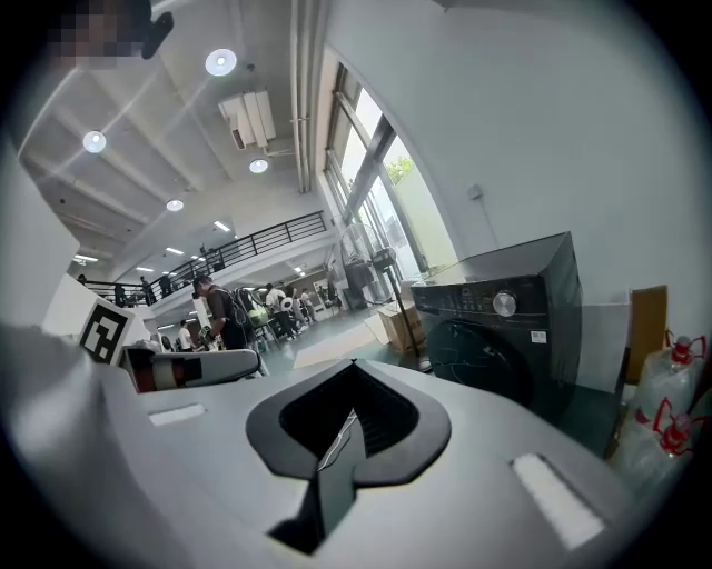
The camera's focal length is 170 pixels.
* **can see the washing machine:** Yes
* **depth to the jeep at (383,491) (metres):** Not in view
